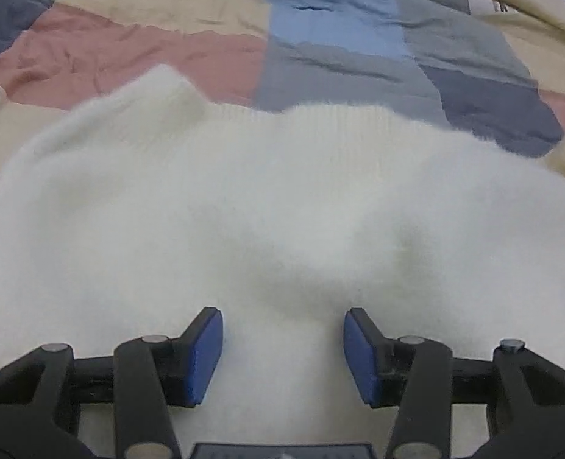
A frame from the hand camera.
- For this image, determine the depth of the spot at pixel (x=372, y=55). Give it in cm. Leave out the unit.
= 46.0
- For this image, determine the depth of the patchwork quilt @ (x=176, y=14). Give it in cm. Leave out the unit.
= 46.5
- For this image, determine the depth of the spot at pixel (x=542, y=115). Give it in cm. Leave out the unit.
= 44.9
